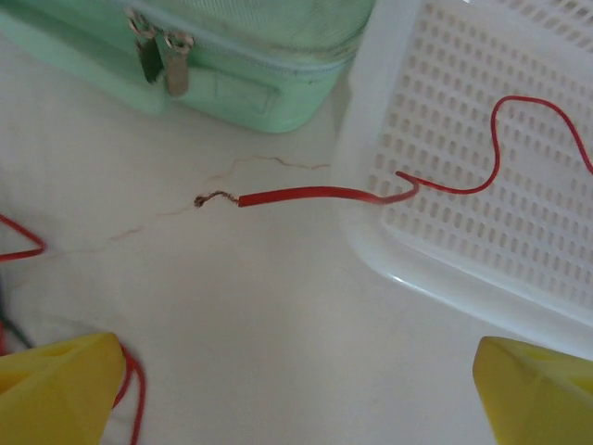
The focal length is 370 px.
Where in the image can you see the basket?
[445,278]

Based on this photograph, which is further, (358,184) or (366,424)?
(366,424)

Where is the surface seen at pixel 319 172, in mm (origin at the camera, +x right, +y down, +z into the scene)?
(16, -32, 237)

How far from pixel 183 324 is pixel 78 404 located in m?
0.13

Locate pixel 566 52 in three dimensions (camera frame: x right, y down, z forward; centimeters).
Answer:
(21.1, -13.2, 28.0)

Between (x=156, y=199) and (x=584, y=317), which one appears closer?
(x=156, y=199)

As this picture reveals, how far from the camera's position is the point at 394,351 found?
23.3 centimetres

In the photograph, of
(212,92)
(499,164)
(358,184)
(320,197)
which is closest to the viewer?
(358,184)

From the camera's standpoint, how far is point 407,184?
24.3 cm

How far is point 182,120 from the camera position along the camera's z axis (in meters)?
0.22

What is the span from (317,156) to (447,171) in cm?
9.2

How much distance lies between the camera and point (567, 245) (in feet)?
0.87

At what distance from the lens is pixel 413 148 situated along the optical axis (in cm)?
24.7

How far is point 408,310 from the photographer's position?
9.39 inches

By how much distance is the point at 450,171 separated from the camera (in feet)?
0.82

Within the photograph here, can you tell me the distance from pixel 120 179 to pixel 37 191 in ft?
0.14

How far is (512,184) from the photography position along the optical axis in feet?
0.85

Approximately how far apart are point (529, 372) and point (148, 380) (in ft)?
0.62
